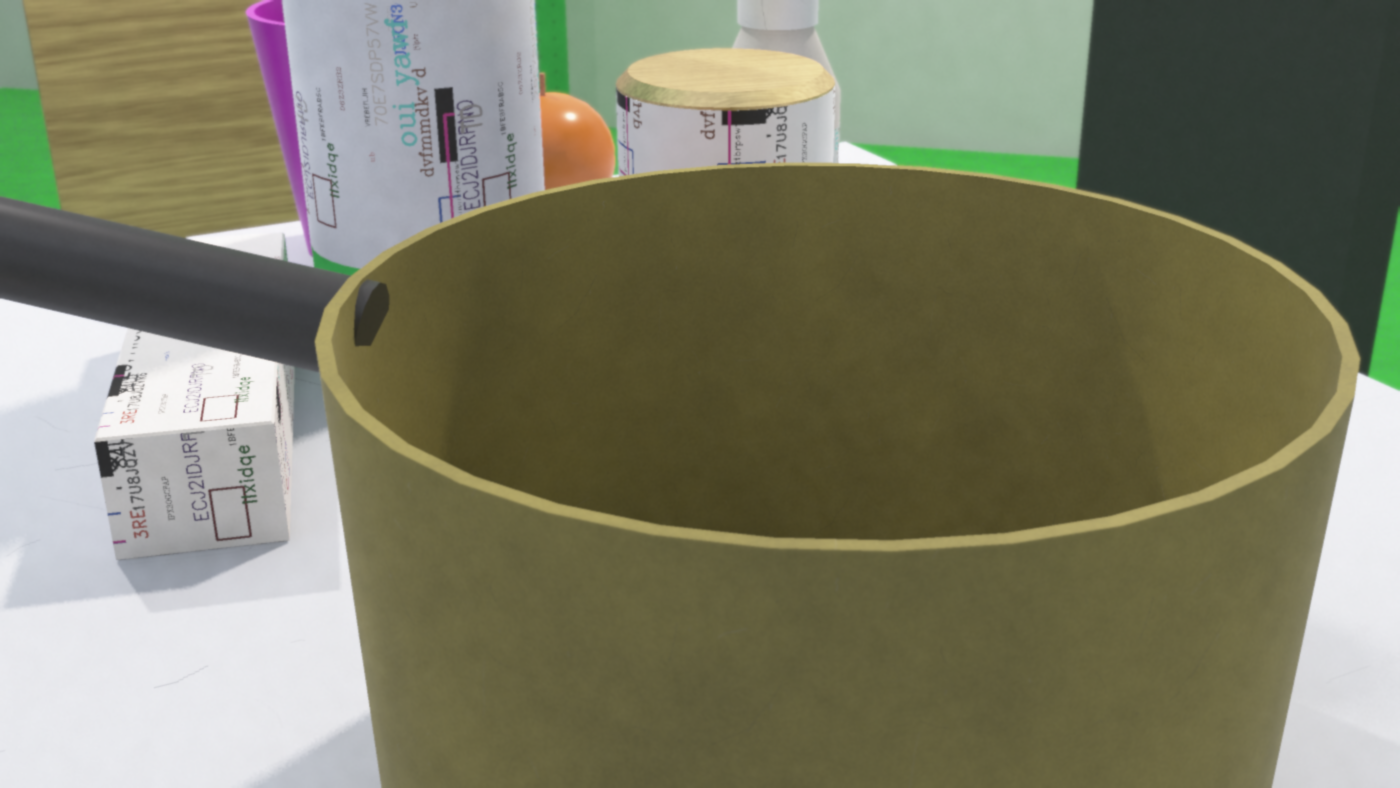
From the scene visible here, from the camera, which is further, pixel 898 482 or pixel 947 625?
pixel 898 482

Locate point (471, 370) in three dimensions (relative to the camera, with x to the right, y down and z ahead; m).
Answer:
(-0.055, -0.006, 0.375)

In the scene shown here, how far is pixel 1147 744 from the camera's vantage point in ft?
0.82

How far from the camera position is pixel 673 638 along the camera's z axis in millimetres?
233

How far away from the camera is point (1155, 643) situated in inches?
9.53

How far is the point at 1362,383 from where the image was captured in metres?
0.55

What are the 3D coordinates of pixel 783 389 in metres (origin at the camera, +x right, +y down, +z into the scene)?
(0.023, -0.001, 0.425)

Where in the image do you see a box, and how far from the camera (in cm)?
[197,441], 43.8 cm

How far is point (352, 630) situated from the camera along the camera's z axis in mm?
414

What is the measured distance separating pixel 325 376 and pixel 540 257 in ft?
0.37

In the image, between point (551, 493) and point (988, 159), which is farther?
point (988, 159)

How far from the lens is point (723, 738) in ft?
0.79

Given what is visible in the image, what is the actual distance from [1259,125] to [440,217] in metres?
1.62

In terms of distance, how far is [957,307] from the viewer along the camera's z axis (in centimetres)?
40.5

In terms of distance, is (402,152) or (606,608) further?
(402,152)

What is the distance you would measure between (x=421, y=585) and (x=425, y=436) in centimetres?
10.5

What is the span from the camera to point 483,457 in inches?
15.18

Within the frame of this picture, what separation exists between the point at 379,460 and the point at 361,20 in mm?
296
